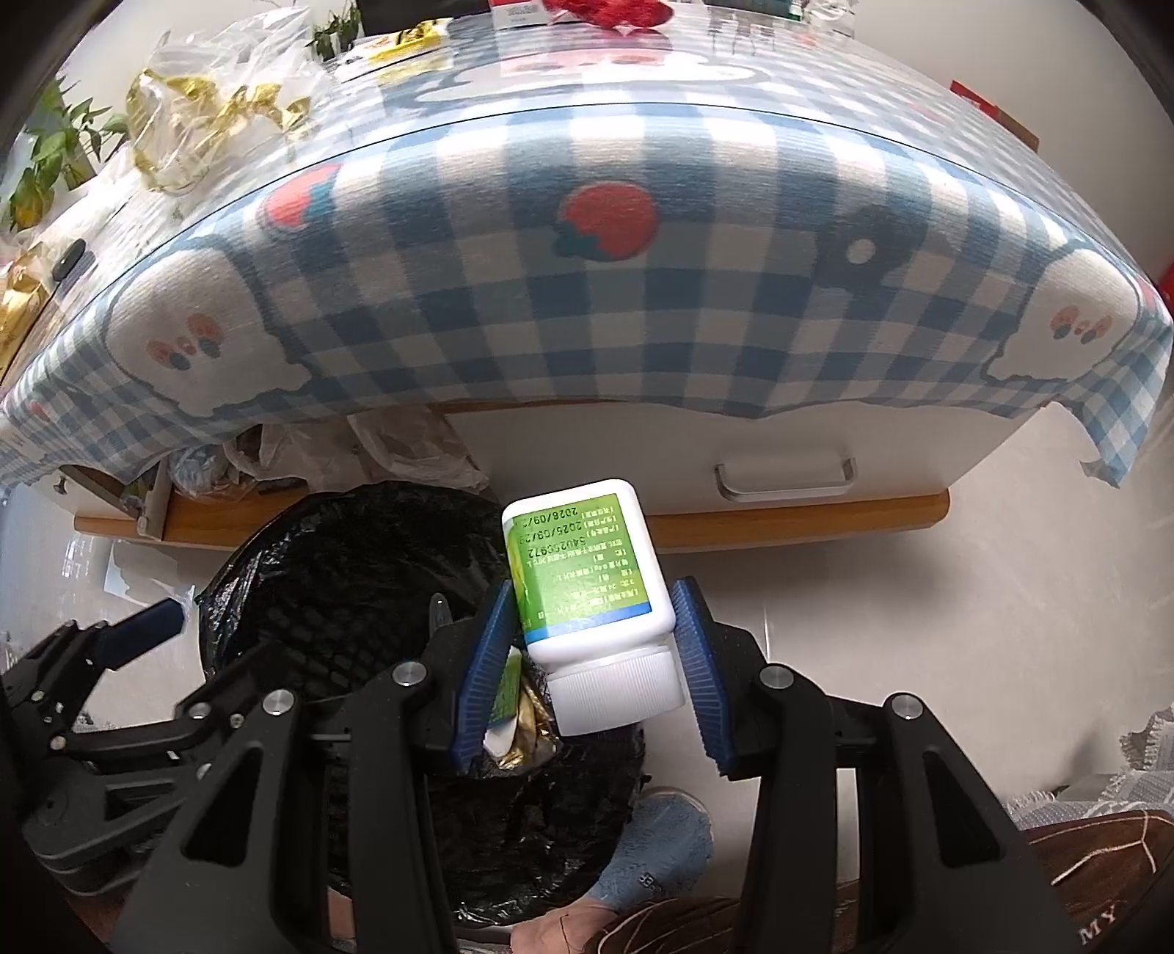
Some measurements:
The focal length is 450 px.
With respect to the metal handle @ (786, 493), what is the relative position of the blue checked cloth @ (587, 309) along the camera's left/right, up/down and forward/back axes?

left 128 mm, then up 55 mm, then back 168 mm

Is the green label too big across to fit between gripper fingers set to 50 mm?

nope

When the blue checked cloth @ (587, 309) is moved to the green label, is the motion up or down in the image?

down

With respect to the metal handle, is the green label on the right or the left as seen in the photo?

left

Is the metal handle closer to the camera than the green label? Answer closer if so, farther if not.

farther

